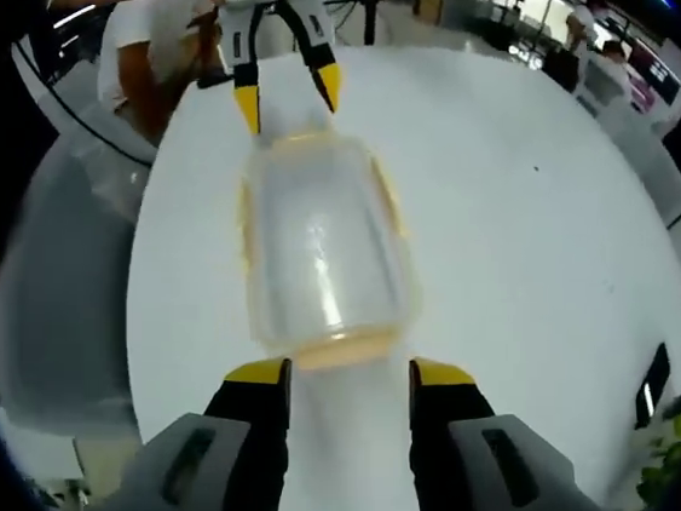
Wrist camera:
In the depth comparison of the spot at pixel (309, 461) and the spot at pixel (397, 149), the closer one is the spot at pixel (309, 461).
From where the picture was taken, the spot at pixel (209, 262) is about 23.8 centimeters away.
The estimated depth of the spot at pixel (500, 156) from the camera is 29.6 centimeters.
